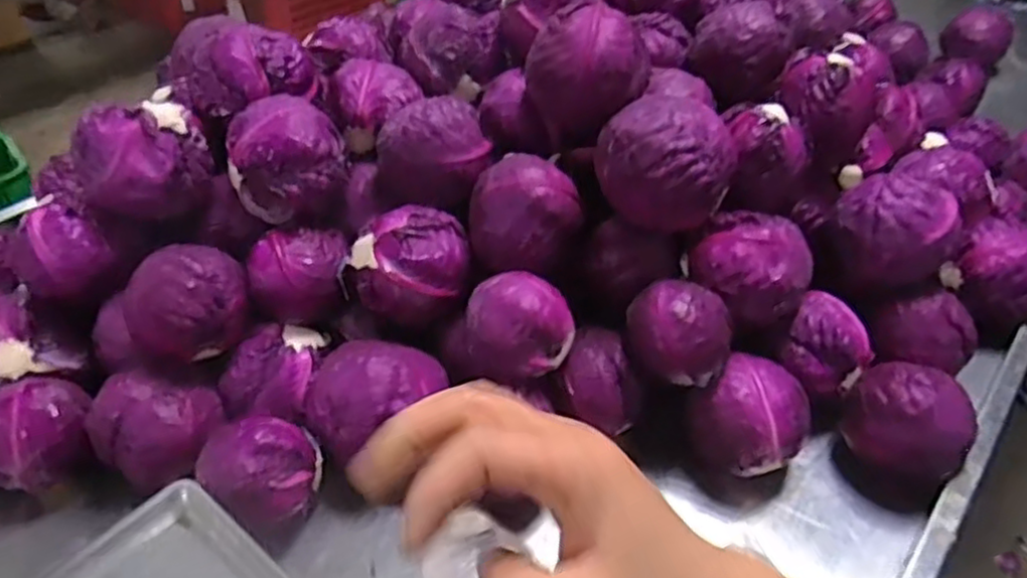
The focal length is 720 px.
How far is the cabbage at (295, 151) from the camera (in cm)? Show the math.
Endpoints: (281, 94), (281, 225)
Actual size ≈ 12.8 cm
Apparent size = 225 - 94 = 131 px
Depth = focal length · actual size / apparent size = 720 · 12.8 / 131 = 70.4 cm
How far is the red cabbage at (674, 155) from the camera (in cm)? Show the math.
Endpoints: (592, 160), (738, 160)
Actual size ≈ 13.2 cm
Apparent size = 738 - 592 = 146 px
Depth = focal length · actual size / apparent size = 720 · 13.2 / 146 = 65.1 cm
